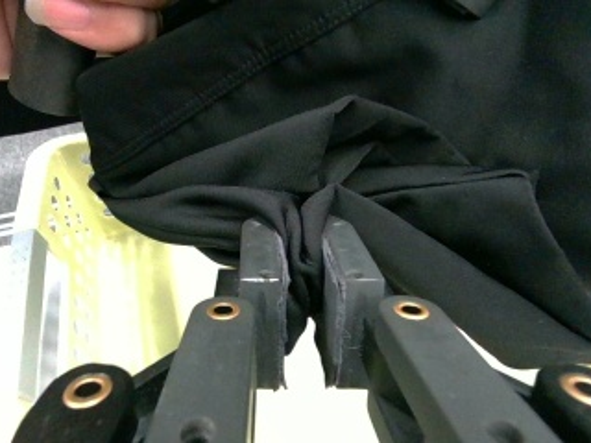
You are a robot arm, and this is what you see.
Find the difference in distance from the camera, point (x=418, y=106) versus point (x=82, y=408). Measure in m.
Roughly 0.071 meters
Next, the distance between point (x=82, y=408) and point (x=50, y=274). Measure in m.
Roughly 0.162 meters
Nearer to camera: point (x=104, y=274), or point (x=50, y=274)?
Point (x=50, y=274)
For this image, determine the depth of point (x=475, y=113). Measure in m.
Roughly 0.121 meters
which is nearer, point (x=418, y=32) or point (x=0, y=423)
Point (x=418, y=32)
